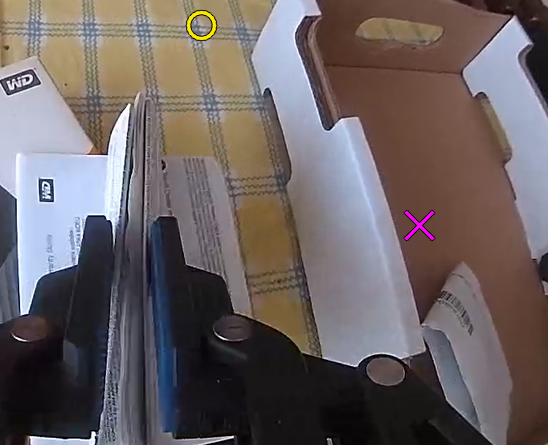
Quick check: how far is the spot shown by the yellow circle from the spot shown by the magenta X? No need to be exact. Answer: 16 centimeters
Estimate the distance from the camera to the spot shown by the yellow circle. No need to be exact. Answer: 26 centimeters
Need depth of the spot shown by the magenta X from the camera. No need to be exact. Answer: 26 centimeters
